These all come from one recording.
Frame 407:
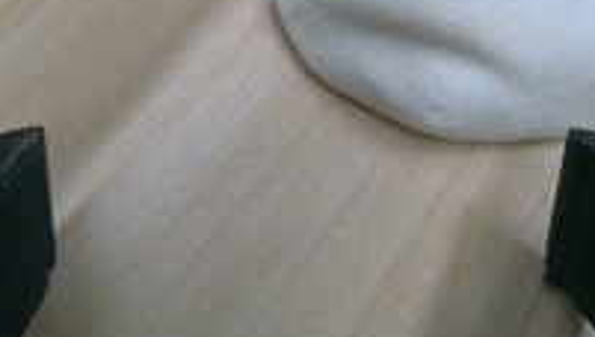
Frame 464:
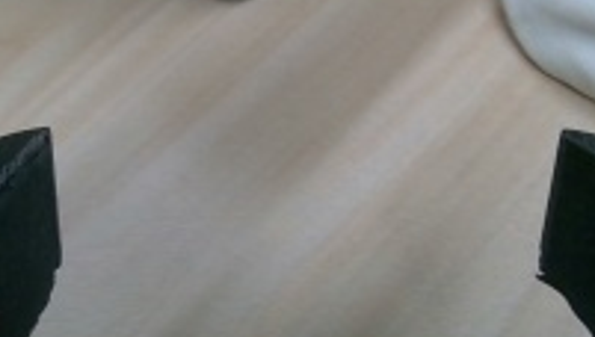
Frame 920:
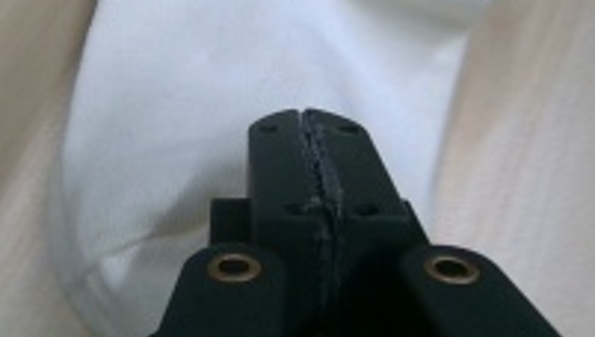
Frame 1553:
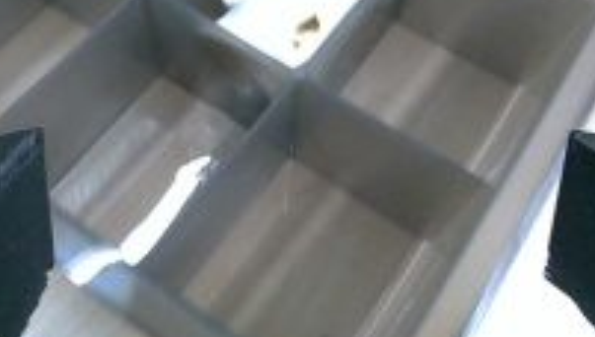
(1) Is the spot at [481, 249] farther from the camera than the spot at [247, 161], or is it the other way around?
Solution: The spot at [247, 161] is further.
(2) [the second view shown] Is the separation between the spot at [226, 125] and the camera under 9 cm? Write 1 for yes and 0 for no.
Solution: 0
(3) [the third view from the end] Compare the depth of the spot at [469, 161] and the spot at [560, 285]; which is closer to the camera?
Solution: The spot at [560, 285] is nearer the lens.
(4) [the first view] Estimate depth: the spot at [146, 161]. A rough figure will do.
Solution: It's roughly 11 cm from the lens.
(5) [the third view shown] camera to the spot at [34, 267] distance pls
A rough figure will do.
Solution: I'd estimate 13 cm.
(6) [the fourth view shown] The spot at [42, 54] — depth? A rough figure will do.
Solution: Roughly 24 cm from the viewpoint.
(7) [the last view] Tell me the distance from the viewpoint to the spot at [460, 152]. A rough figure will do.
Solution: Looks like 23 cm.
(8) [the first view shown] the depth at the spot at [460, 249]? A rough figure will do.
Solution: Close to 11 cm.
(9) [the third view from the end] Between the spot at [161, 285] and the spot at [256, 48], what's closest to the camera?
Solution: The spot at [161, 285], I think.
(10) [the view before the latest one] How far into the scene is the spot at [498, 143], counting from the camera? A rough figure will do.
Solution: The depth is 16 cm.
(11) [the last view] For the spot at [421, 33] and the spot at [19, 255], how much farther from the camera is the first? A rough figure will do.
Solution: My estimate is 17 cm.
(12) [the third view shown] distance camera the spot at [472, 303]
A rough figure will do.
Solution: Around 7 cm.
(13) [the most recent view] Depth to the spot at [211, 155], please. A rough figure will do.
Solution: 23 cm.
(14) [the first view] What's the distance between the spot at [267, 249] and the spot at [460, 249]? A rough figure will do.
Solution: approx 3 cm
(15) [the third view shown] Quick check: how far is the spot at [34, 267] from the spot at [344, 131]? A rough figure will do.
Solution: Estimated: 7 cm.
